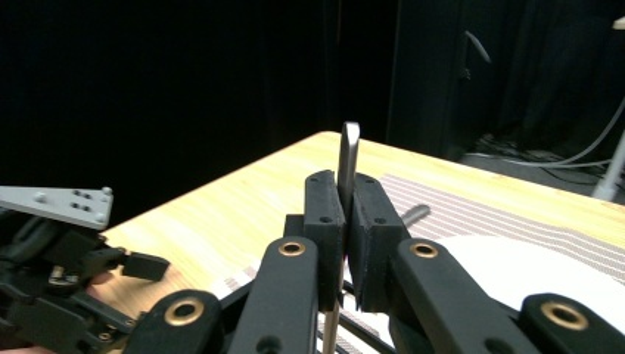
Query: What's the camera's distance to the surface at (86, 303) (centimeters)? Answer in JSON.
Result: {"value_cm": 22.2}
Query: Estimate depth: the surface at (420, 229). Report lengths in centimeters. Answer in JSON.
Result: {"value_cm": 36.7}
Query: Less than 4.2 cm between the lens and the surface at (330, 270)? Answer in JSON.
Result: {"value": false}
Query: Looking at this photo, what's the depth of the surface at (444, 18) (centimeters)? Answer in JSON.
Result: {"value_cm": 127.7}
